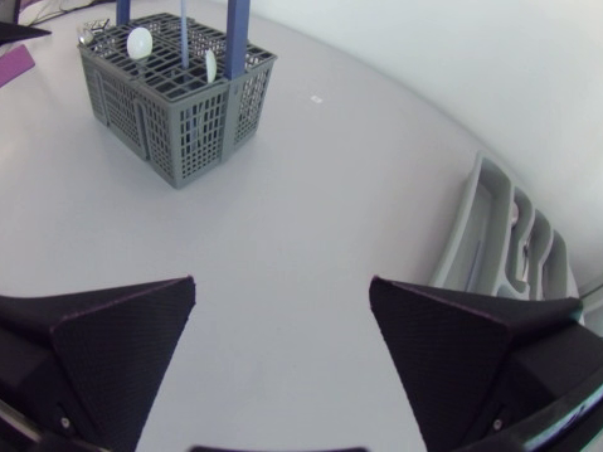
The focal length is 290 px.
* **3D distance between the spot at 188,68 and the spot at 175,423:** 322 mm
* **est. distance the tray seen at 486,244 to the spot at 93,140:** 582 mm
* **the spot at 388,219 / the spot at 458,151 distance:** 299 mm
